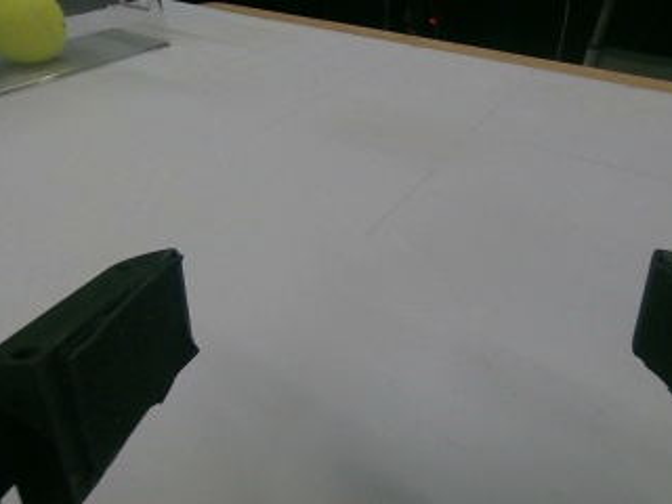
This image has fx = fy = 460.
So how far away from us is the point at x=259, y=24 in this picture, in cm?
51.3 cm
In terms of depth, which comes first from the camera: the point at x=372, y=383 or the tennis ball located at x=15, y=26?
the point at x=372, y=383
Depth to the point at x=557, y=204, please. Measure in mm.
231 mm
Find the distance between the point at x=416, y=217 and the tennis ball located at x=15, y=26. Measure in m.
0.344 m
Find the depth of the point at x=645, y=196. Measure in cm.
23.4 cm
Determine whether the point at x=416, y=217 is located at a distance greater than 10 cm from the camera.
yep
